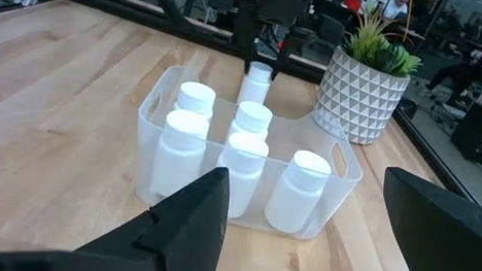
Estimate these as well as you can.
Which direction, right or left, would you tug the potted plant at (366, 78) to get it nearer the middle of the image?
Left.
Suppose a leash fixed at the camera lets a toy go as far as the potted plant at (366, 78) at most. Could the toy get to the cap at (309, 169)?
Yes.
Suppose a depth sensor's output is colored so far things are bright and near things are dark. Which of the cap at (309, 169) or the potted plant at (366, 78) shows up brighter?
The potted plant.
